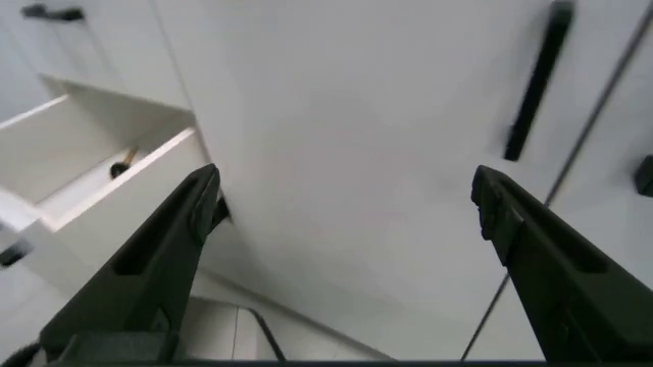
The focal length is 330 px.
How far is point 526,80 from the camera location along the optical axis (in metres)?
0.222

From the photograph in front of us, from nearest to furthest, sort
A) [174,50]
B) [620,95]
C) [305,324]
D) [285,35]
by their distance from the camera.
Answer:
1. [620,95]
2. [285,35]
3. [174,50]
4. [305,324]

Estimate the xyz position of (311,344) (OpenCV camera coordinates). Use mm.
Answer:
(-26, 320, 658)

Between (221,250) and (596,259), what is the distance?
0.666 meters

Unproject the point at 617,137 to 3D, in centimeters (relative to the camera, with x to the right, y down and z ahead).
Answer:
(19.0, -2.9, 21.4)

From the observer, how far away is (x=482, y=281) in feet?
1.157

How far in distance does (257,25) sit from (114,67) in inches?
10.47

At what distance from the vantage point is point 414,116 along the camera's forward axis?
0.276m

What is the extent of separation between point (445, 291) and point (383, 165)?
181mm

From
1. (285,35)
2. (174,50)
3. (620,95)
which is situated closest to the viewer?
(620,95)

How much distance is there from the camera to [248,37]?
30.4 centimetres

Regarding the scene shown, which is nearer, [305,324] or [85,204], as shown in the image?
[85,204]

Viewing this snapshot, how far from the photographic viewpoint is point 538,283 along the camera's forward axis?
0.288ft

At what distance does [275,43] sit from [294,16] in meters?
0.033

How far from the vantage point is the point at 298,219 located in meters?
0.458

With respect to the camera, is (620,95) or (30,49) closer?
(620,95)

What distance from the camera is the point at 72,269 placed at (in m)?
0.384

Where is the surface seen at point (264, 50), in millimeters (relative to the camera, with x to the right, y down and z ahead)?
(-55, -121, 305)

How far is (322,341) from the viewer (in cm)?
65.4

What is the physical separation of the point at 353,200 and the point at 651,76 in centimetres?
25.6

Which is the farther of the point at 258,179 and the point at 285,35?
the point at 258,179

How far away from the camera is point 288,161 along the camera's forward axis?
39.1 cm

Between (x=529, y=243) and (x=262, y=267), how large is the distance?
0.571 m
